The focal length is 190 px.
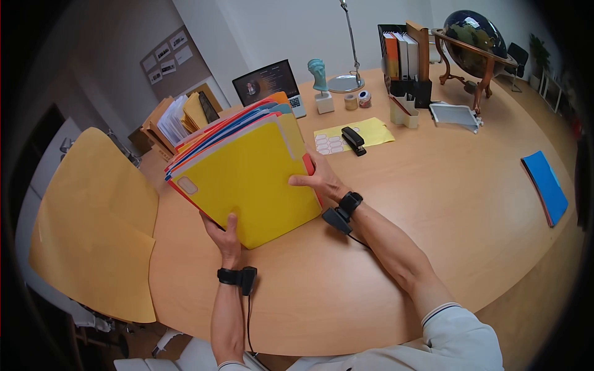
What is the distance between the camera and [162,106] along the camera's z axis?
0.597 meters

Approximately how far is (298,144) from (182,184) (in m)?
0.227

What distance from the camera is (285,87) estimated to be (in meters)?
0.865

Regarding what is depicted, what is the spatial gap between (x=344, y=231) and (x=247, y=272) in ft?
0.775

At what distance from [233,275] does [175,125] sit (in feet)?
1.937

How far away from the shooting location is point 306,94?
88.3cm

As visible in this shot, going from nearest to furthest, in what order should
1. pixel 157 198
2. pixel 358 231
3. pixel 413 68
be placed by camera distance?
pixel 358 231 < pixel 413 68 < pixel 157 198

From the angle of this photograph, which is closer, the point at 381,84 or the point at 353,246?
the point at 353,246

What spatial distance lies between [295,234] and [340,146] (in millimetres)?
324

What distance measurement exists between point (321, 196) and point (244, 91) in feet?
2.350

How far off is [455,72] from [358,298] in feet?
3.492

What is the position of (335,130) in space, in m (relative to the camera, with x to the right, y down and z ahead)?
(0.137, -0.197, 0.682)

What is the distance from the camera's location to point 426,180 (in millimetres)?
458

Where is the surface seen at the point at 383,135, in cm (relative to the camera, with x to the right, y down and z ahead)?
(29.0, -16.5, 59.4)

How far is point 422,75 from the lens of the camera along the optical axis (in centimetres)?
52.5

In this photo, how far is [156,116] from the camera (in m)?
0.562

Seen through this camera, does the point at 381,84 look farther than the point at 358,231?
Yes

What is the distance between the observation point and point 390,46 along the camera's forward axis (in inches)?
21.09

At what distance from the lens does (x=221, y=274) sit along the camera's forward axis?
1.219 feet

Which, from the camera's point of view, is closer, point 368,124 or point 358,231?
point 358,231

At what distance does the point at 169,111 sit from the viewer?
59.1cm

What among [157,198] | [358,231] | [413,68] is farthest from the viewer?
[157,198]

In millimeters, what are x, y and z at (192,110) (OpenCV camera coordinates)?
(-419, -288, 626)
